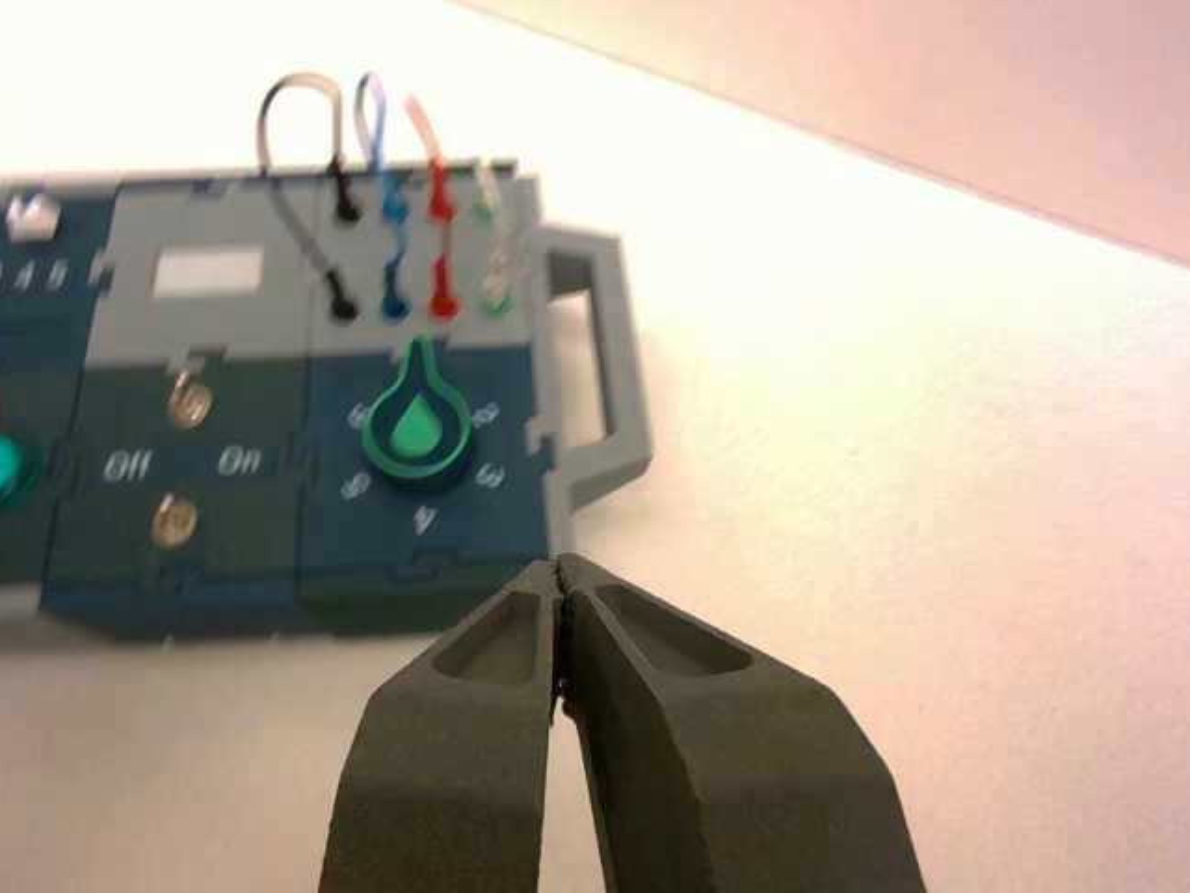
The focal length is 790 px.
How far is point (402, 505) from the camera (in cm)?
31.9
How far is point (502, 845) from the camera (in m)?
0.07
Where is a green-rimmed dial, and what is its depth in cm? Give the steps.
Position in the image: (415, 426)
Edges: (391, 479), (449, 384)
Span in pixels = sqrt((449 - 391)**2 + (479 - 384)**2) = 111 px
Real span ~ 4.4 cm
Distance = focal length * real span / span in pixels = 790 * 4.4 / 111 = 31.3 cm
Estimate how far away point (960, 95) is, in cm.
45.8
